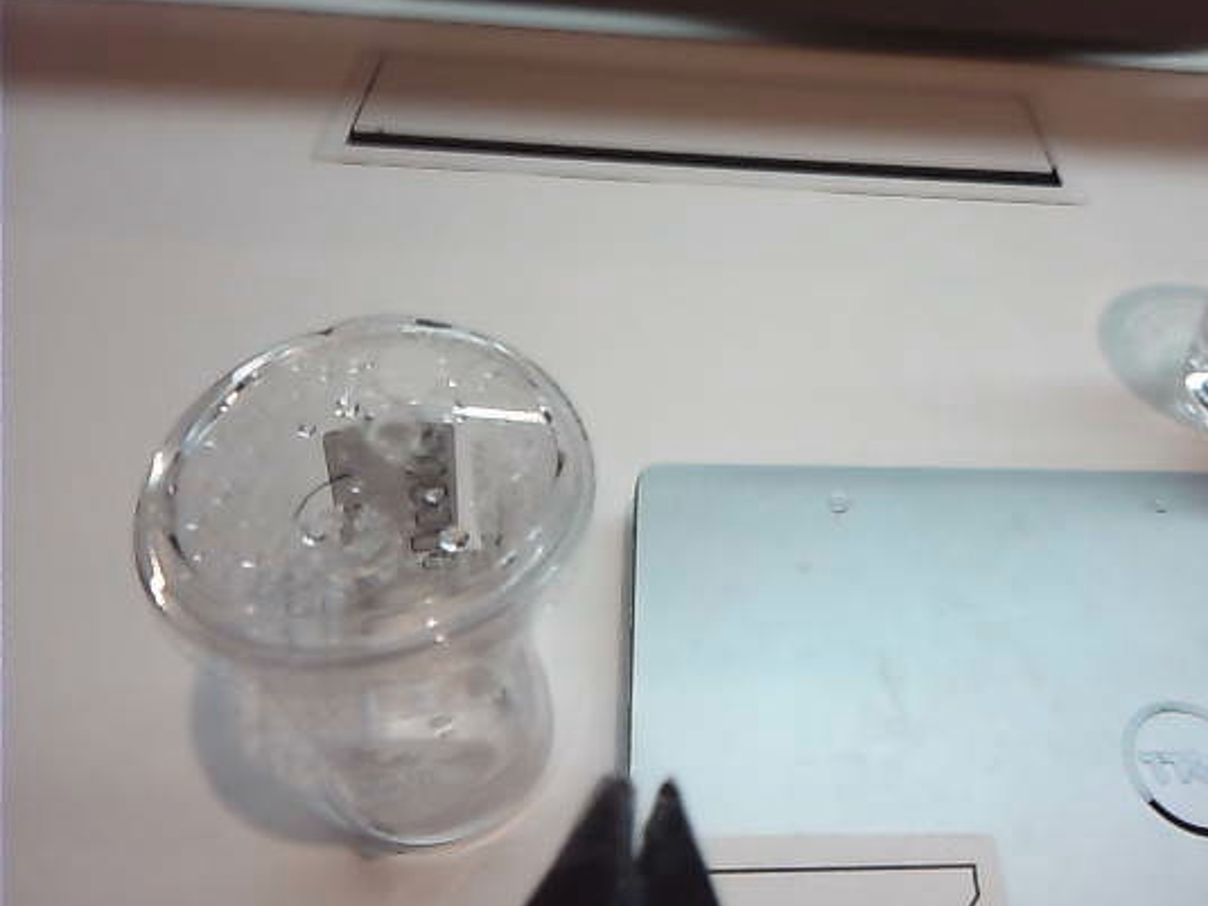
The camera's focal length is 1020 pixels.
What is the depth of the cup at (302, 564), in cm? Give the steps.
True size ≈ 7.9 cm
Opposite edges: (136, 536), (535, 605)
Size in the image = √((535 - 136)² + (605 - 536)²) = 405 px
Distance = focal length × true size / size in the image = 1020 × 7.9 / 405 = 19.9 cm
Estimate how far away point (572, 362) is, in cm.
42.3
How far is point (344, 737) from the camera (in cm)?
21.6
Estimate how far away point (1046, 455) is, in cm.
41.0
